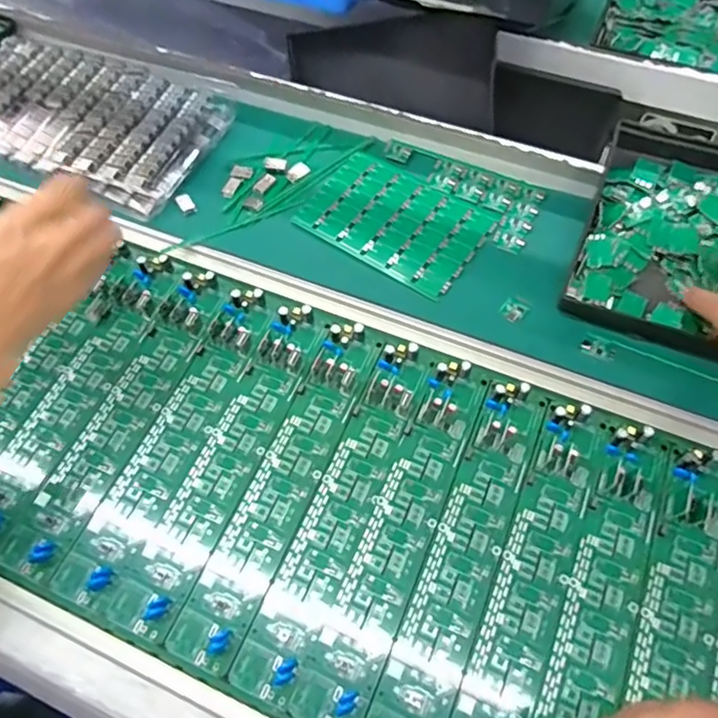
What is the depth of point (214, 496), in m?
0.450
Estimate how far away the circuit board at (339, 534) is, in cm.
43.9
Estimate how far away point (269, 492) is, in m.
0.443
